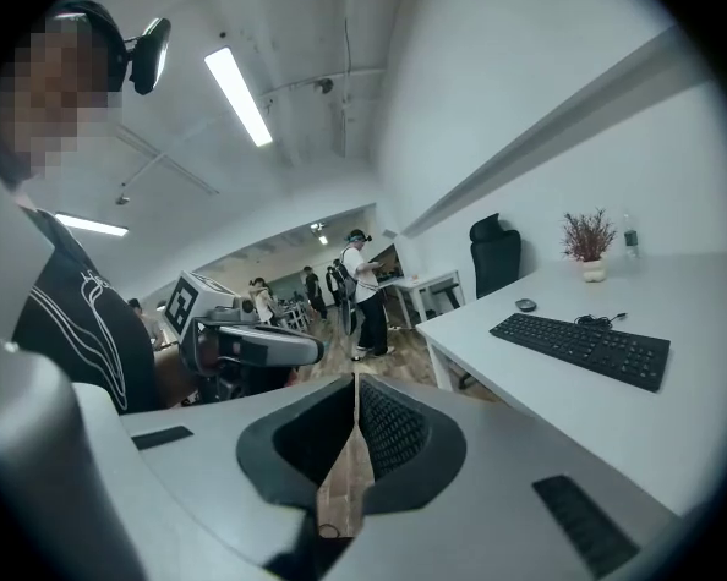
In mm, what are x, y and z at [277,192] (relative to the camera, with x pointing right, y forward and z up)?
(-1452, 2719, 1652)

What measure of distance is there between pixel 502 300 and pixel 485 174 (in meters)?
1.05

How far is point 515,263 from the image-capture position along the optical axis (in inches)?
40.23

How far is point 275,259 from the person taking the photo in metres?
4.43

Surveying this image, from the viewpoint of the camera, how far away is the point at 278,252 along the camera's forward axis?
4.42 metres

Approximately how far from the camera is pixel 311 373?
92.69 inches

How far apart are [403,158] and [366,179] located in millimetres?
1165

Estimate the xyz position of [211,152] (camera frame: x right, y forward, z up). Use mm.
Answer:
(-2121, 1739, 1927)

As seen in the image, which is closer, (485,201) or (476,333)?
(476,333)

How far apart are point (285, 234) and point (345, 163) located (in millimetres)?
1621

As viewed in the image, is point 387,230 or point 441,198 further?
point 387,230

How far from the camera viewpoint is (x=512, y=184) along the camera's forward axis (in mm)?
925

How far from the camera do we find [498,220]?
1.18 meters

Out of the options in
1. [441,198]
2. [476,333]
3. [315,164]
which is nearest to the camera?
[476,333]

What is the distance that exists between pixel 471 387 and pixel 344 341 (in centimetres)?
239.3

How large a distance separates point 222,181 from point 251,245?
127.5 cm

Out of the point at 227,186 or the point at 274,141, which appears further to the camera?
the point at 227,186

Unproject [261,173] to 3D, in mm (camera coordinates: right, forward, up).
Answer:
(-1770, 2627, 2041)

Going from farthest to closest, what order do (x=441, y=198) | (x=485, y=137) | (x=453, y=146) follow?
(x=441, y=198) → (x=453, y=146) → (x=485, y=137)

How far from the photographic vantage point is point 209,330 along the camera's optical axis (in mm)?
159

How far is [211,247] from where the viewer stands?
8.697 ft

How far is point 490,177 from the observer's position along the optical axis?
1.08 meters

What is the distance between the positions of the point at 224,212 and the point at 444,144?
341.7cm
